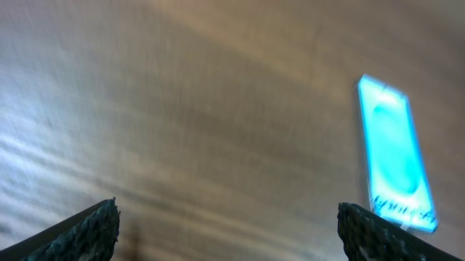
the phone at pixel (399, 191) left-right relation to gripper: right
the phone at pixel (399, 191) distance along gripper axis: 8.8 centimeters
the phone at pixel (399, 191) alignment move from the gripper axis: 14.5 centimeters right, 6.3 centimeters down
